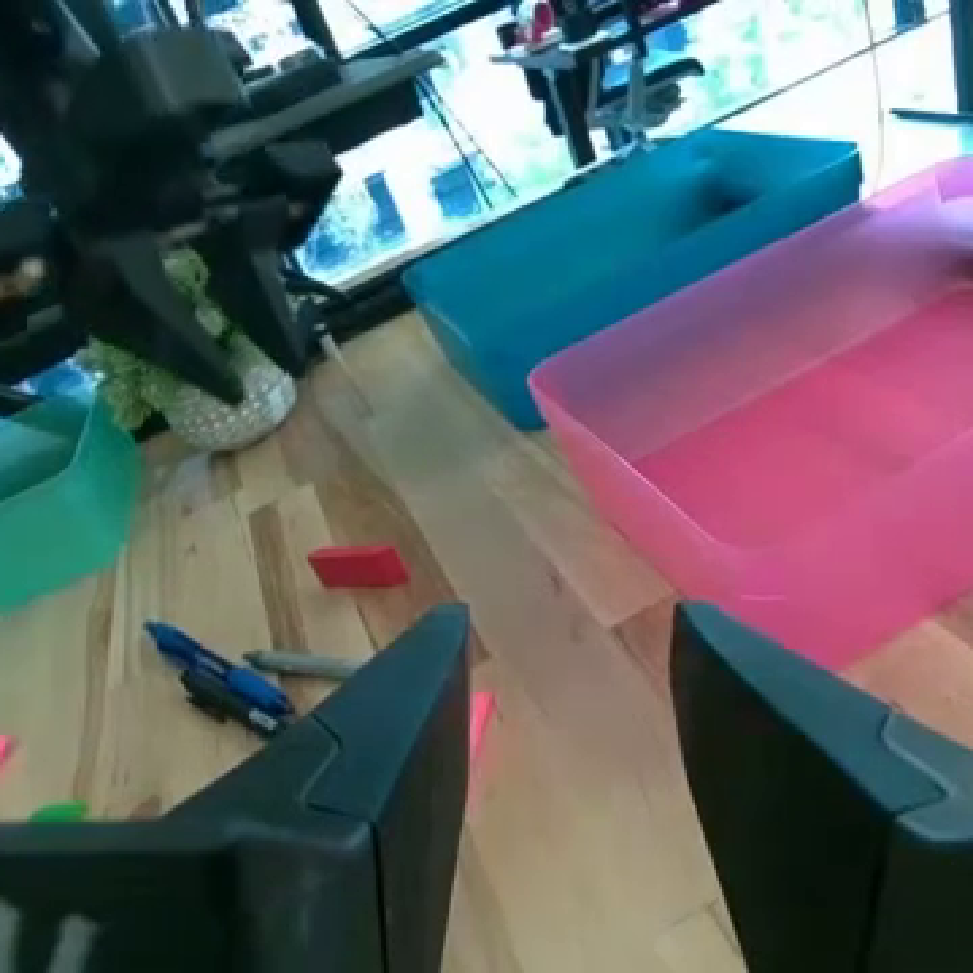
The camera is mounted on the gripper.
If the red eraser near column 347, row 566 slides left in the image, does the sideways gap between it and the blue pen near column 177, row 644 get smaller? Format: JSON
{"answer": "yes"}
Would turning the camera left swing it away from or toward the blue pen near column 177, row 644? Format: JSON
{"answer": "toward"}
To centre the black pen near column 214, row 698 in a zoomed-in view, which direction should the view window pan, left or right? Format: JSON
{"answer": "left"}
